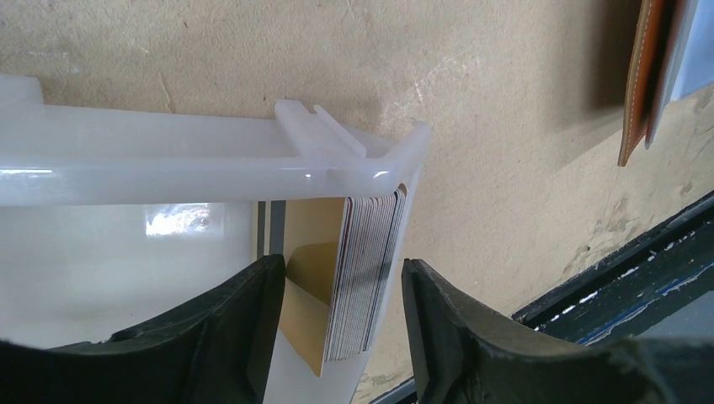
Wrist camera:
The distance from the camera to the spot at pixel 598,52 exceeds that to the spot at pixel 450,51 by 0.029 meters.
The distance between the lens and the spot at pixel 688,44 is 0.207 meters.
The spot at pixel 220,23 is at a depth of 0.136 meters.
From the viewpoint of this photo, the spot at pixel 455,62 is 0.176 meters away.
From the viewpoint of this photo, the spot at pixel 192,379 is 0.068 meters away.
The z-distance from the camera to the spot at pixel 459,324 is 0.081 meters.
